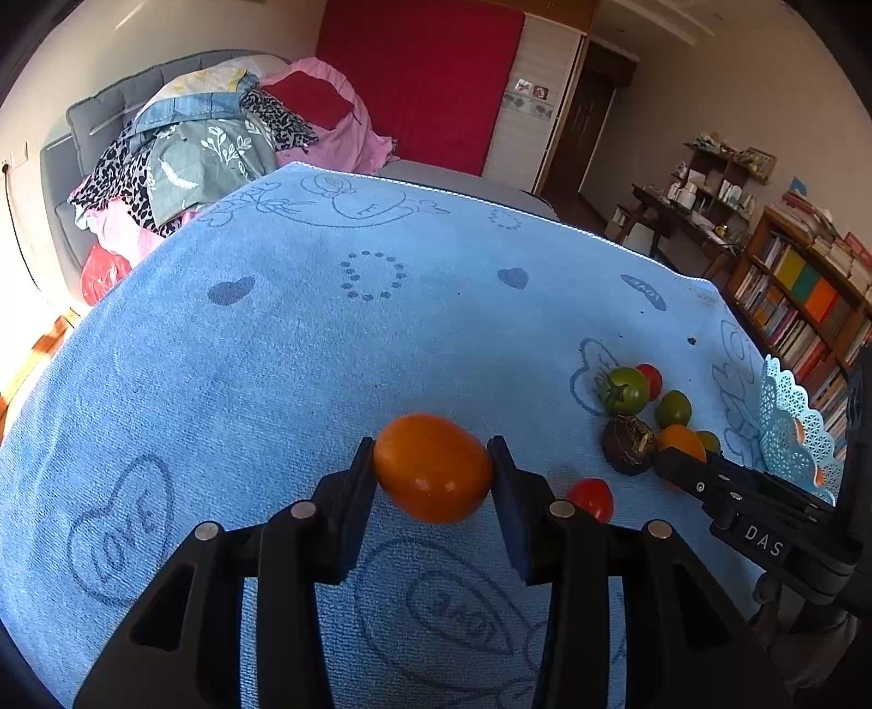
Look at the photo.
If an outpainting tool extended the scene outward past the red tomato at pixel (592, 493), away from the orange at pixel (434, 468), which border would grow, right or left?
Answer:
Right.
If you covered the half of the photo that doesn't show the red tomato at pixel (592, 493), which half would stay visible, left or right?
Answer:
Right.
